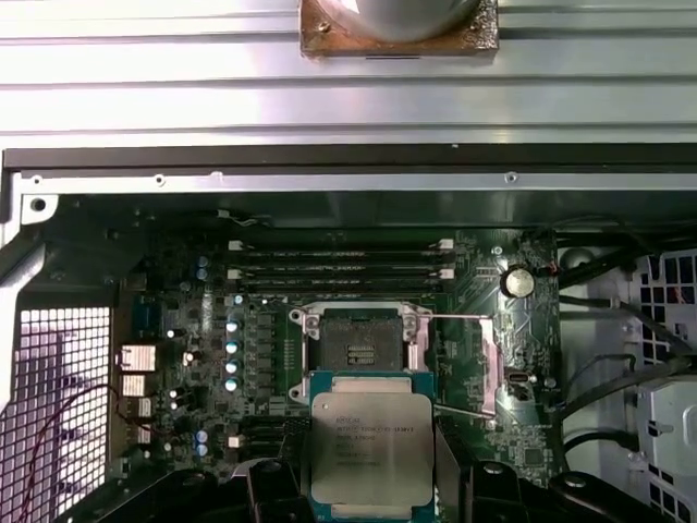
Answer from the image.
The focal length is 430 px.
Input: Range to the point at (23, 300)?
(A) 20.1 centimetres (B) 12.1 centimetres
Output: A
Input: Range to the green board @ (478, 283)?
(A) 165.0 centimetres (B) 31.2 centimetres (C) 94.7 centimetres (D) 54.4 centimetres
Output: B
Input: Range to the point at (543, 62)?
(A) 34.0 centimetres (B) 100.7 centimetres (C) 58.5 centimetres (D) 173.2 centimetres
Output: A
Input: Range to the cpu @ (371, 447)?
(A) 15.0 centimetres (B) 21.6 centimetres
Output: A
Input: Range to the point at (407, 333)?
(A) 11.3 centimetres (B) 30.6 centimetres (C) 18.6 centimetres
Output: B
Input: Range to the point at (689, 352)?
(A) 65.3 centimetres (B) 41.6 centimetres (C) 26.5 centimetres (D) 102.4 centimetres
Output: C
